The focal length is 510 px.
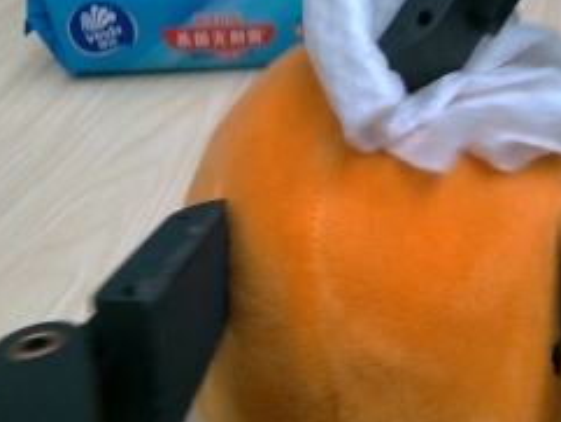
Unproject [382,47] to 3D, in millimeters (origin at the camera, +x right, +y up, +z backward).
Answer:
(19, 30, -90)

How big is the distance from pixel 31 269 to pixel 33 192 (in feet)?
0.152

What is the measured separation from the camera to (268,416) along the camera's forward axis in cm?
8.2

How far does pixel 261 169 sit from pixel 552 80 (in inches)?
2.52

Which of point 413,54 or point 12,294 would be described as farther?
point 12,294

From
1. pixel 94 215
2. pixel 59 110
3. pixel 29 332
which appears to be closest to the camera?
pixel 29 332

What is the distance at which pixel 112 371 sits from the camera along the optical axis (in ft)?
0.223

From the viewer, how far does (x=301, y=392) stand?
0.259 feet

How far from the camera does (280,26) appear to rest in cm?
28.2

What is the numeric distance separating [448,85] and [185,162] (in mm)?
180

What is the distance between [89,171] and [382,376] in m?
0.216

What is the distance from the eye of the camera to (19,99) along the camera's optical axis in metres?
0.304

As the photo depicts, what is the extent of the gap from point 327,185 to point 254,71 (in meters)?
0.236

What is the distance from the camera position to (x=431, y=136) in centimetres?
8.3

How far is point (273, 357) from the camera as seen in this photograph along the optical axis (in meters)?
0.081

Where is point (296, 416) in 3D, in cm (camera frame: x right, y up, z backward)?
(0.3, -3.2, -8.0)

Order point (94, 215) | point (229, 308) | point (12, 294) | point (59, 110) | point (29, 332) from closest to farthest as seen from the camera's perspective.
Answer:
point (29, 332), point (229, 308), point (12, 294), point (94, 215), point (59, 110)

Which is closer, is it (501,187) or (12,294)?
(501,187)

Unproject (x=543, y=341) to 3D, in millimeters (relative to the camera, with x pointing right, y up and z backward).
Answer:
(44, -22, -79)

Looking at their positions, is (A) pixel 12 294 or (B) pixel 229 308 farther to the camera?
(A) pixel 12 294

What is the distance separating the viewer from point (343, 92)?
0.084 meters

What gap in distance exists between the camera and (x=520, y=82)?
9.7 centimetres
